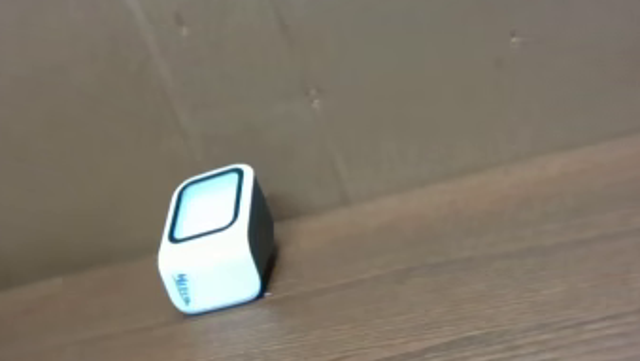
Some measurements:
### From where the camera is, is the surface at (155, 339) the more distant one compared to the surface at (318, 99)?
No

### From where the camera is, is the surface at (448, 235) the more distant one compared to the surface at (29, 23)?
No

### From where the camera is, is the surface at (412, 206) the more distant one compared to the surface at (606, 282)?
Yes

### how far the surface at (414, 305) from the surface at (448, 235)
(in cm) Roughly is fine.
10

